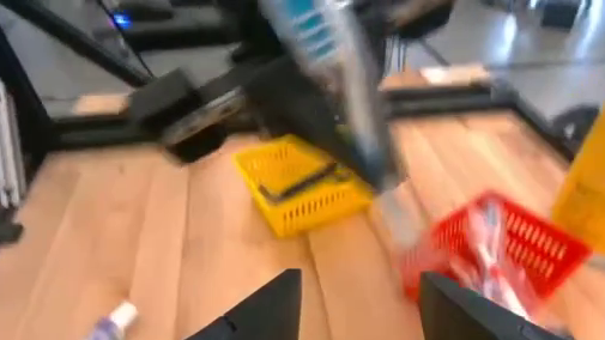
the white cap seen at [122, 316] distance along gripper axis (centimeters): 19
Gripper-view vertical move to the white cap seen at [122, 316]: down
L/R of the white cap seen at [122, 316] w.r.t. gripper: left
